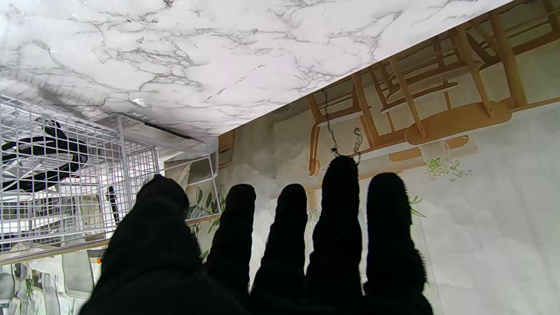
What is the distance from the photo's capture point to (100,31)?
8.18 inches

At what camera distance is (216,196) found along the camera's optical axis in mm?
908

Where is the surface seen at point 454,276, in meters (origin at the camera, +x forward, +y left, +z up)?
(0.453, -0.322, -0.221)

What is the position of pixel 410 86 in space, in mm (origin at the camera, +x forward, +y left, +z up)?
(600, -309, 168)

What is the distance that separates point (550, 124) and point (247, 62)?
534 mm

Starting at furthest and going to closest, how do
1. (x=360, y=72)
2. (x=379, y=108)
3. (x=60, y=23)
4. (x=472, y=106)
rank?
(x=360, y=72) → (x=379, y=108) → (x=472, y=106) → (x=60, y=23)

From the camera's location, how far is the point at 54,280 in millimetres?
1592

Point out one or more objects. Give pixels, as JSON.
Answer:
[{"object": "black cable", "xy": [56, 146]}]

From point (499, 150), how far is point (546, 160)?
6.4cm

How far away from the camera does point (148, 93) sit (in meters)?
0.32

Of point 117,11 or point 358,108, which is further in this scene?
point 358,108

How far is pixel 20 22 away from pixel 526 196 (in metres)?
0.69

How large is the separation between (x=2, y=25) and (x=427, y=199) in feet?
2.08

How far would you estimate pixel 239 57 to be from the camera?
0.29 meters

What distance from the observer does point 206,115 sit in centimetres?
43.6

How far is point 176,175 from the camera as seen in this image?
1074 mm

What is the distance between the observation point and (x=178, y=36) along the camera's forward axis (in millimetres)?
235

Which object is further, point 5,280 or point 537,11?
point 5,280
